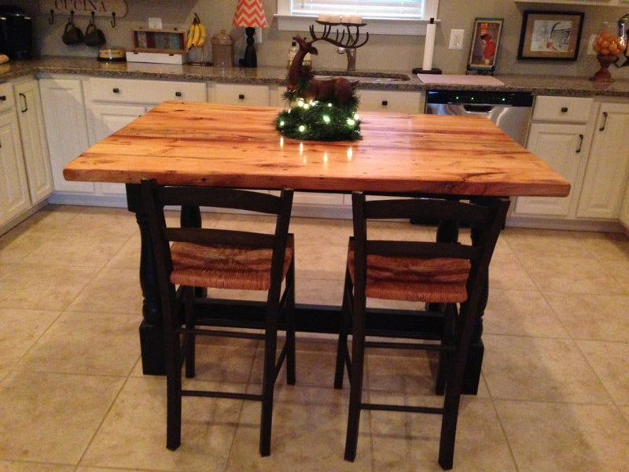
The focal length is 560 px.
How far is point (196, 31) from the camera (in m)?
3.867
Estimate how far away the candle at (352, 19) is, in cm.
327.2
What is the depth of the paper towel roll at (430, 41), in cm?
379.5
